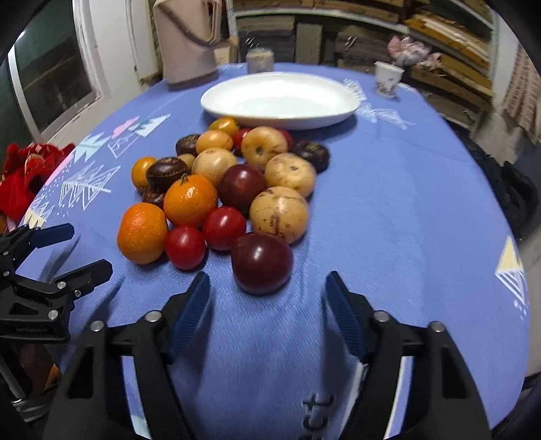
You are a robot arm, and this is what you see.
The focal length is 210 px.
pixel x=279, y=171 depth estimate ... 170 mm
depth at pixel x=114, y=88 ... 918 mm
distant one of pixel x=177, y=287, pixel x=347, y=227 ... pixel x=347, y=227
